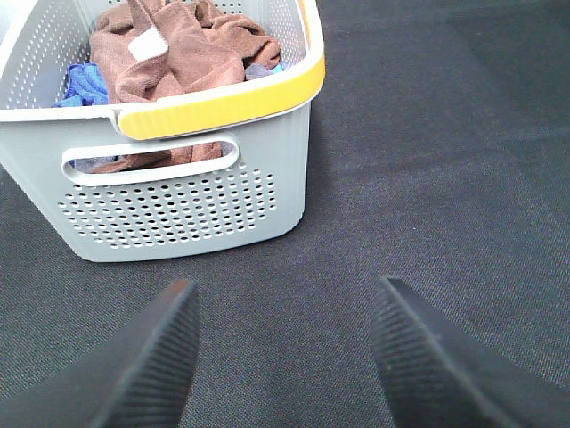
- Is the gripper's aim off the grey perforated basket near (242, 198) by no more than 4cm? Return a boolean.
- false
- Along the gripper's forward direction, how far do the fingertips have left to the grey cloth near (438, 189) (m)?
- Something like 0.332m.
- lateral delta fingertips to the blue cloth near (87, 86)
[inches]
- 8.0in left, more or less.
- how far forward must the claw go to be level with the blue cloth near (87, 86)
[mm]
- Something like 387mm.
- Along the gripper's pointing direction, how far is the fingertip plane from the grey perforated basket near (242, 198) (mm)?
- Estimated 239mm.
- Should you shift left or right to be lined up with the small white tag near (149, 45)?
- For the small white tag near (149, 45), it's left.
